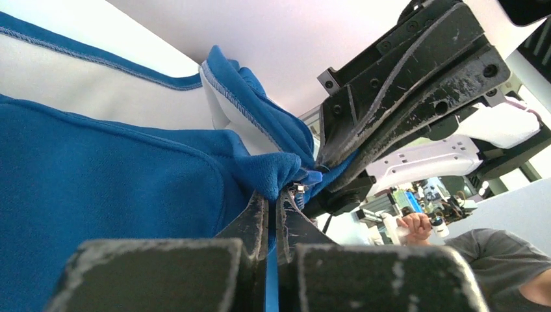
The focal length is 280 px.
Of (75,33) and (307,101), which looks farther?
(307,101)

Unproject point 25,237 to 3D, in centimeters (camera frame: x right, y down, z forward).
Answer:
(-13.8, 4.4, 15.2)

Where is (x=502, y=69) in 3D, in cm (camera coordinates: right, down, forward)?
(12.7, -4.9, 15.6)

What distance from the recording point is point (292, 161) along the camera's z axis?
125 millimetres

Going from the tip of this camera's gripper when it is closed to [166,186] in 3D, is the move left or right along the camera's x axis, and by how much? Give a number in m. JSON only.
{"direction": "left", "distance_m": 0.061}

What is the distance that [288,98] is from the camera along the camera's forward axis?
748mm

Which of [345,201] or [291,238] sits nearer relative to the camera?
[291,238]

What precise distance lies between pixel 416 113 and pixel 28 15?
1.112 ft

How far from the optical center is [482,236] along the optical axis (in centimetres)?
99.4

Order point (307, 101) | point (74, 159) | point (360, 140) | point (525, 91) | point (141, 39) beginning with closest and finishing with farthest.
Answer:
1. point (360, 140)
2. point (74, 159)
3. point (141, 39)
4. point (307, 101)
5. point (525, 91)

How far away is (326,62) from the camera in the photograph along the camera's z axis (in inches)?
26.48

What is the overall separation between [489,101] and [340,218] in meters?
0.61

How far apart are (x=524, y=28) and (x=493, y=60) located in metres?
0.04

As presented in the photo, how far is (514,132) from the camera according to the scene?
396mm

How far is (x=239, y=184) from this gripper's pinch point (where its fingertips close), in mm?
18

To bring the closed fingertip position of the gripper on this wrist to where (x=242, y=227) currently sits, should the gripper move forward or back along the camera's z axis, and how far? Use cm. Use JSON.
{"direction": "back", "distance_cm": 6.2}

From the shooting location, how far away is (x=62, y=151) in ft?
0.57

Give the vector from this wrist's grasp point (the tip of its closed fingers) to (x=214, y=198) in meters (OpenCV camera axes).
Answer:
(-0.031, 0.005, 0.001)

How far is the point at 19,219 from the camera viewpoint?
15.4cm

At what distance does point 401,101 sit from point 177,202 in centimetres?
13.9

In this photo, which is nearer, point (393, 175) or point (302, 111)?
point (393, 175)

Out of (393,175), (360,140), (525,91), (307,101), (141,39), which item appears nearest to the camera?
(360,140)

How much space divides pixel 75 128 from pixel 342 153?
173mm

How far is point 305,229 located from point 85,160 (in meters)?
0.16

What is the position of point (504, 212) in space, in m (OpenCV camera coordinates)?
(1.129, 0.276, 1.374)

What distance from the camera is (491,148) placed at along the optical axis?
438mm

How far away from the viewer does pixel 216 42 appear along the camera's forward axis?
529 millimetres
